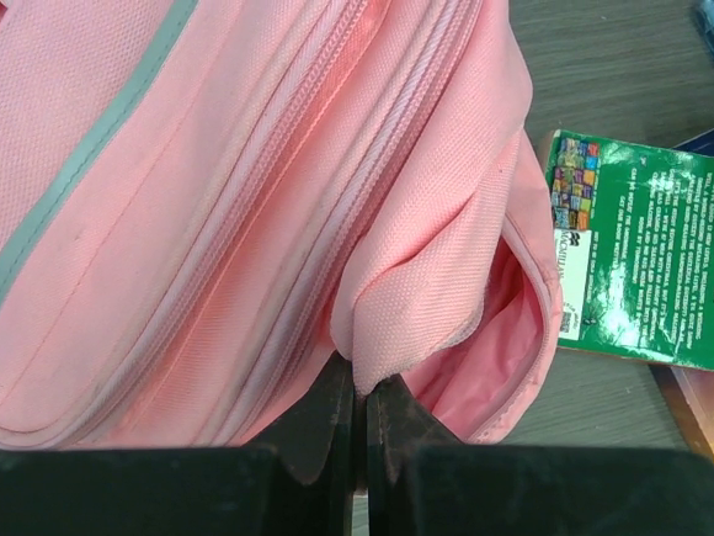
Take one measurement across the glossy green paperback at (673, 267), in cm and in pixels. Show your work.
Physical size ≈ 12.5 cm
Opposite edges: (659, 361), (690, 154)
Size in pixels = √((690 - 659)² + (361 - 154)²) = 209 px
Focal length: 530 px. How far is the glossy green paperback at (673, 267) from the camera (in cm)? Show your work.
Depth = focal length · physical size / size in pixels = 530 · 12.5 / 209 = 31.7 cm
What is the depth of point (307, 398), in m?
0.10
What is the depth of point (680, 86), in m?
0.38
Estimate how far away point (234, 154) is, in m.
0.14
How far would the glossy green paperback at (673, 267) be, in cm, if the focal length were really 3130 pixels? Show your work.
Depth = focal length · physical size / size in pixels = 3130 · 12.5 / 209 = 187.2 cm
